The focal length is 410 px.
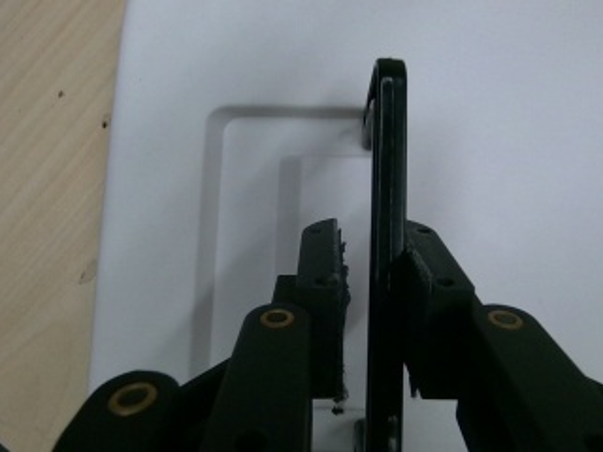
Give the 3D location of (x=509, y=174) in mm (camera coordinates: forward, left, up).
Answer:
(145, -77, 19)

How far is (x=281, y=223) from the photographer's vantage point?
0.482 feet

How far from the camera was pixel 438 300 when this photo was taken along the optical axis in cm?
7.3

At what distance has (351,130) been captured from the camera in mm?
147

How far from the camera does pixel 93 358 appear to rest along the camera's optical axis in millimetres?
154

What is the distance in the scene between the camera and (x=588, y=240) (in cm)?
14.1

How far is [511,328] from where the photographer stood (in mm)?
66

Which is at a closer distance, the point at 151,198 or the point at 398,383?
the point at 398,383

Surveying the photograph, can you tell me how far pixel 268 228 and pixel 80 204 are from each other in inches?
3.11

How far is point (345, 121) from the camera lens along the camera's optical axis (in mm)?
147

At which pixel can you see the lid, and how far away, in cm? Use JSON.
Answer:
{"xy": [513, 142], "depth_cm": 14.6}

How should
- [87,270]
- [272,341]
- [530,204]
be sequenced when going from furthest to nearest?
[87,270]
[530,204]
[272,341]

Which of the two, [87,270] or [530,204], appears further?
[87,270]

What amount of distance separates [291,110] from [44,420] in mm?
150

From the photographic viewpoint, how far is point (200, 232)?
0.503 feet

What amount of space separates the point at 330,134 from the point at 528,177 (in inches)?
2.93

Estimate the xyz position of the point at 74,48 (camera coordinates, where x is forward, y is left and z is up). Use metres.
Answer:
(0.175, 0.094, 0.074)

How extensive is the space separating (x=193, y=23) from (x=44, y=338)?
13.4 cm
